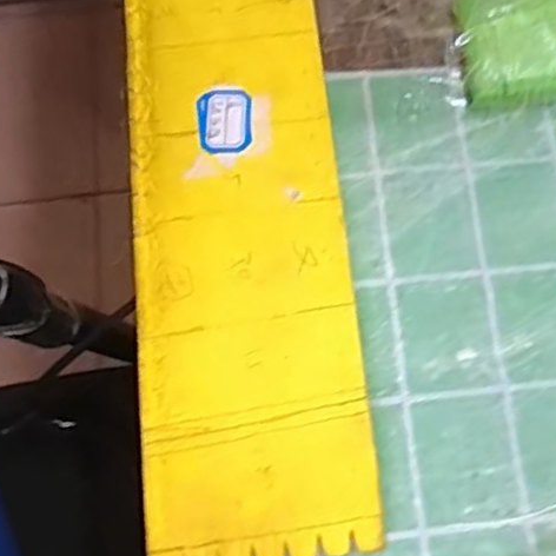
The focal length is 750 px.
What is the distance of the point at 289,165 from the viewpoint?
0.990ft

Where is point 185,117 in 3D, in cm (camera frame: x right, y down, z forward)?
(-3.7, -6.6, 31.3)

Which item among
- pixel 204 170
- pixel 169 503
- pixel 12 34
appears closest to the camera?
pixel 169 503

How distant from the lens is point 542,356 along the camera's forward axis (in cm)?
27.8

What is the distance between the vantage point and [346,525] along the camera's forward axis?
0.843ft

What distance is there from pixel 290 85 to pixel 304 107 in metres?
0.012

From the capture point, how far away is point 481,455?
270 millimetres

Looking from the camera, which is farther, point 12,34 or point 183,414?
point 12,34

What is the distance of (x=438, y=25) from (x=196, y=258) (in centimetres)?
15.0

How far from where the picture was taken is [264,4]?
0.326 meters

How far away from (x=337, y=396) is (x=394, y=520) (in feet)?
0.160

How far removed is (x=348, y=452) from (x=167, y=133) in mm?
147

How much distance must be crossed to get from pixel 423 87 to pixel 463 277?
0.286 ft

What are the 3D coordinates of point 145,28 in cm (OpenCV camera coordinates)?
(-5.6, -10.7, 32.9)

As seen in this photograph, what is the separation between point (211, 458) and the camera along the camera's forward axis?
0.882 ft

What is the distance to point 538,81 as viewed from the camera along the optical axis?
11.90 inches

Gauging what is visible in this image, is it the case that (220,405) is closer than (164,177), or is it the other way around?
(220,405)

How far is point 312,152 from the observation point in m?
0.303

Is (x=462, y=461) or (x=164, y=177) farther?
(x=164, y=177)

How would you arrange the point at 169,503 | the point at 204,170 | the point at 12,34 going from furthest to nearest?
1. the point at 12,34
2. the point at 204,170
3. the point at 169,503

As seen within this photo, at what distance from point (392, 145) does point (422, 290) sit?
6.5cm

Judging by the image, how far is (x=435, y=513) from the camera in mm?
266

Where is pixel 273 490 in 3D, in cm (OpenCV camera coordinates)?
(-0.1, 7.4, 26.3)
